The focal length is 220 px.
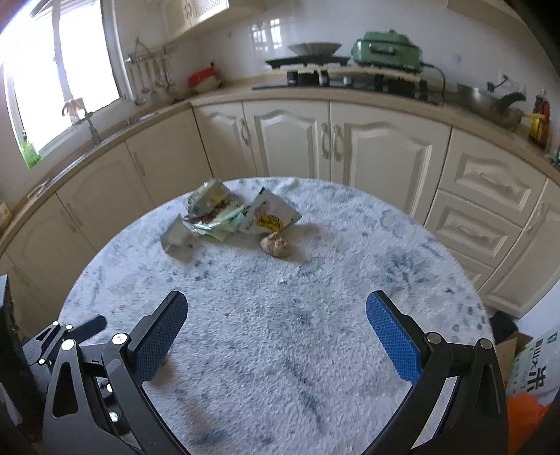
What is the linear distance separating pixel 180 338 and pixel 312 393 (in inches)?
5.09

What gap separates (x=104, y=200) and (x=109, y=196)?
0.034 metres

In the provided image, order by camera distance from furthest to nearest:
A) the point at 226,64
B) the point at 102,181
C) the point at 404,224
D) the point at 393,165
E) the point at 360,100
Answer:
1. the point at 226,64
2. the point at 102,181
3. the point at 393,165
4. the point at 360,100
5. the point at 404,224

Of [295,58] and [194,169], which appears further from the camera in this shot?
[194,169]

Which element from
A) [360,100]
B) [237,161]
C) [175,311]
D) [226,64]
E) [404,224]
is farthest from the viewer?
[226,64]

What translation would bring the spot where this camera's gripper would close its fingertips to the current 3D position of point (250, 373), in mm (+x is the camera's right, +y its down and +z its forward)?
(-21, 81, 17)

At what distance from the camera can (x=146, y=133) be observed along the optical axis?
0.865 m

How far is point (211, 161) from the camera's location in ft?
4.030

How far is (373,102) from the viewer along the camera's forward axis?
51.9cm

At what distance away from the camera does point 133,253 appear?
270mm

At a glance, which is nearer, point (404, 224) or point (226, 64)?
point (404, 224)

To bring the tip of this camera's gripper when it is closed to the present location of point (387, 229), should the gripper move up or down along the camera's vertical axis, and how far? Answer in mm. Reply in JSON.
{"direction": "up", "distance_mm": 36}

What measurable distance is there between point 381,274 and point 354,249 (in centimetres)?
4.4

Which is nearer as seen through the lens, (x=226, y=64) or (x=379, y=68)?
(x=379, y=68)

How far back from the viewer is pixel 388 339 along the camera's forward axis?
0.079m

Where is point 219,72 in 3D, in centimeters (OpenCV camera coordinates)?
(-44.9, -128.1, 138.1)

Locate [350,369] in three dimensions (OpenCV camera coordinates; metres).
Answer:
(0.060, 0.111, 0.137)

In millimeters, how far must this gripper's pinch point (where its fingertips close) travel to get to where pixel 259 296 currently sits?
78

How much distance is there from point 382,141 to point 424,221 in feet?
1.084

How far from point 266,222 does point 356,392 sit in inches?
7.85

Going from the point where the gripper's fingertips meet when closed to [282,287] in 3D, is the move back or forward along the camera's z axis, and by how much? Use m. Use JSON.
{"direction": "forward", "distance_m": 0.076}

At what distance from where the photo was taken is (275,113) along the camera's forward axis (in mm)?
755

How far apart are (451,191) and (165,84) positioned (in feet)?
6.135

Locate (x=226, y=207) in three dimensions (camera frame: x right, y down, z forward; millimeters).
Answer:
(-67, -30, 294)

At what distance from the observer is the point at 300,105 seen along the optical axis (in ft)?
2.209

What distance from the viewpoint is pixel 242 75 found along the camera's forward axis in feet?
4.287

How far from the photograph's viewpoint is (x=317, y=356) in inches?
5.92
